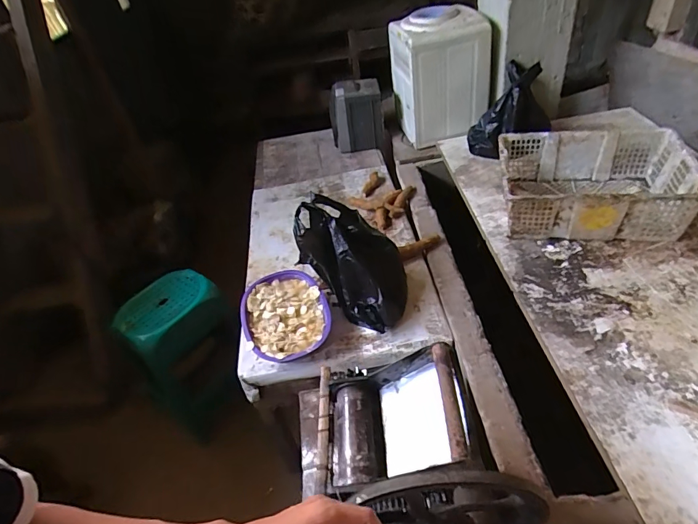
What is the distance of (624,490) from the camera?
28.09 inches

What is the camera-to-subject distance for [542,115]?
1.46 metres

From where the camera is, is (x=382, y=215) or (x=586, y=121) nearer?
(x=382, y=215)

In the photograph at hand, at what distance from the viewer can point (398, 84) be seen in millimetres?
1824

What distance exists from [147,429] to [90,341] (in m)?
0.43

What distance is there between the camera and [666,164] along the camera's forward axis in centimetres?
121.1

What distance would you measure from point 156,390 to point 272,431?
49.6 cm

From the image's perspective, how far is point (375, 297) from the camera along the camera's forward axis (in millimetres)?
1033

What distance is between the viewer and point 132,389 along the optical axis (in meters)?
1.65

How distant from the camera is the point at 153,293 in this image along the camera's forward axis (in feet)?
4.58

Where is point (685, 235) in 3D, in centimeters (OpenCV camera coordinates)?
(90.6, -7.2, 112.8)

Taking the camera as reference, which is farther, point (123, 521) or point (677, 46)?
point (677, 46)

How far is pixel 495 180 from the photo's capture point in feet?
4.78

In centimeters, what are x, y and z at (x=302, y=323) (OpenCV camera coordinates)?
(-11.6, 15.5, 105.0)

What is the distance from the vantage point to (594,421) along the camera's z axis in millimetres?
803

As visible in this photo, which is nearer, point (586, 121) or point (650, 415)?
point (650, 415)

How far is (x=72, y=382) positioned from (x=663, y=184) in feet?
7.04

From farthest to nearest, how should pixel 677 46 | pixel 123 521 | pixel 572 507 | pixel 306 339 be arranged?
pixel 677 46
pixel 306 339
pixel 572 507
pixel 123 521

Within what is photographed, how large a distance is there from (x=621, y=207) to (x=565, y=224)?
0.444 ft

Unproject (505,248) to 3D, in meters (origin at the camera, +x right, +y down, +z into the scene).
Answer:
(0.446, -0.040, 1.196)

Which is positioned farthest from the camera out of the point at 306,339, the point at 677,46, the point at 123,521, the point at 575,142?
the point at 677,46

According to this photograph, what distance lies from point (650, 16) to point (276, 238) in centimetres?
157.0

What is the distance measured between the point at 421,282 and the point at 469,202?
1.175ft
